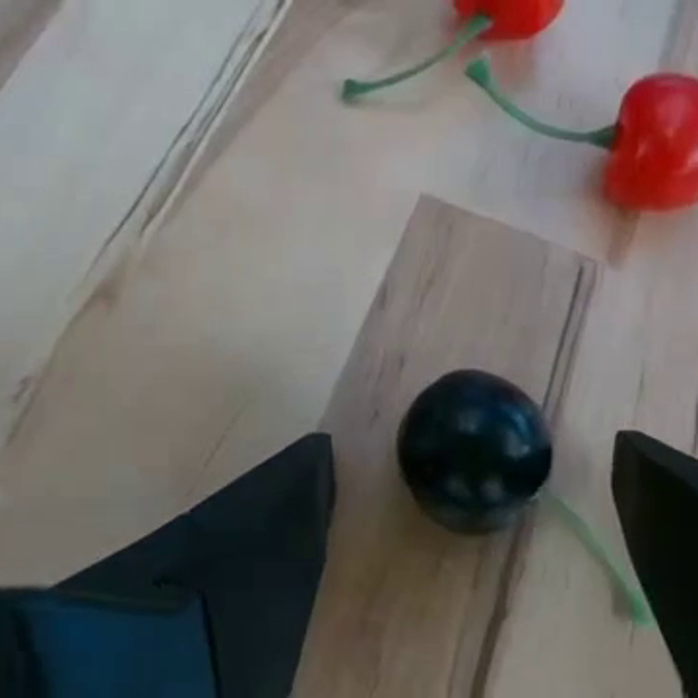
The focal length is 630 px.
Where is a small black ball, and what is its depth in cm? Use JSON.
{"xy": [475, 437], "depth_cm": 9.5}
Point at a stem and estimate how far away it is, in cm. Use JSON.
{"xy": [472, 31], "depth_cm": 13.4}
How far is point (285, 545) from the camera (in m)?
0.08
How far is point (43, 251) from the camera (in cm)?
11.6
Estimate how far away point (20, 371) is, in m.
0.11
